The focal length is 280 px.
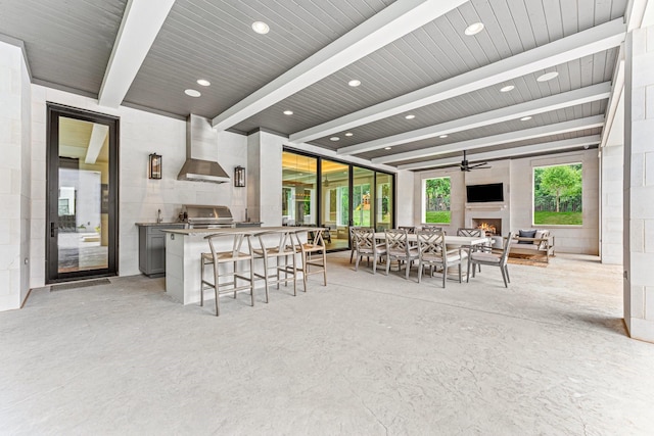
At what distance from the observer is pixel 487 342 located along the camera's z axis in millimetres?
2424

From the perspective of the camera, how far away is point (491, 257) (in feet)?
14.7

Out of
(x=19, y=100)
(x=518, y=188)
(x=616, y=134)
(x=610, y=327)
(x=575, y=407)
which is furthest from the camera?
(x=518, y=188)

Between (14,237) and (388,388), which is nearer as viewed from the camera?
(388,388)

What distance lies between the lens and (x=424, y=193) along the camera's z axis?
1138cm

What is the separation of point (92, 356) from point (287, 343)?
4.86 feet

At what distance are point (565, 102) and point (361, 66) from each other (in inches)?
137

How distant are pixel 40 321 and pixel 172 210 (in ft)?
9.42

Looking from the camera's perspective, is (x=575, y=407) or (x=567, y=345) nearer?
(x=575, y=407)

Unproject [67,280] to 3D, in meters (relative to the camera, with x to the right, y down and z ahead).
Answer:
(-4.09, 0.98, 4.42)

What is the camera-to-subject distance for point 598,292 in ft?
13.3

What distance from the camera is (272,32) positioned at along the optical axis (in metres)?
3.09

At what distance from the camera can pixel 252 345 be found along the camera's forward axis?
7.70 feet

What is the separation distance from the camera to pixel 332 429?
4.66 feet

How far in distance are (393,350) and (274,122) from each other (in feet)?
16.8

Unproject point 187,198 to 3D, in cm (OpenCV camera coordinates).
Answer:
(-282, -39, 566)

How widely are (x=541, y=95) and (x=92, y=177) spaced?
302 inches

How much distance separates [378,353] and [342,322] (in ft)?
2.31

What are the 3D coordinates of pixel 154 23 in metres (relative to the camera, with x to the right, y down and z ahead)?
(-1.65, -1.86, 2.68)

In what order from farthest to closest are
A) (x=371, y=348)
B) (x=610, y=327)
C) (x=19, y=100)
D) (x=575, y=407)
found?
(x=19, y=100) → (x=610, y=327) → (x=371, y=348) → (x=575, y=407)

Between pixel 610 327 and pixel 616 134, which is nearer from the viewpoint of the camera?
pixel 610 327

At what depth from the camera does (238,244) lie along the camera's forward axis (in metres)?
3.62

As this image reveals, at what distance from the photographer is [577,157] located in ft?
26.2
